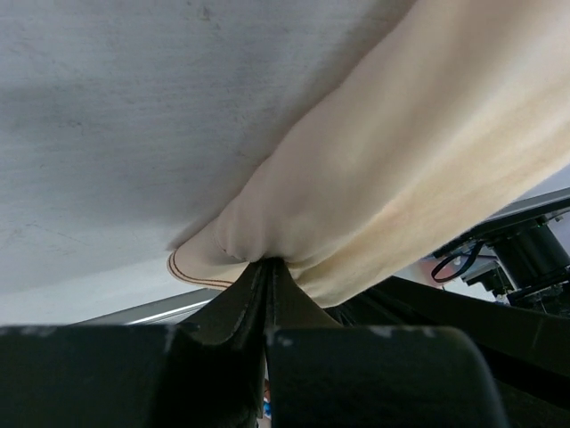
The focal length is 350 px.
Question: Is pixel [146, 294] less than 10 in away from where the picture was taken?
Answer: Yes

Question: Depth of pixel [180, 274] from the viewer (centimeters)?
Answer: 15.8 cm

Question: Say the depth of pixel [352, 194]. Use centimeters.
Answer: 10.9 cm

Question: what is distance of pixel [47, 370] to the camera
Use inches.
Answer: 1.2 in

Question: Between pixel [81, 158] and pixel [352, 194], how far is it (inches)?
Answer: 3.0 in

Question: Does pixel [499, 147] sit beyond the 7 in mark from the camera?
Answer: No

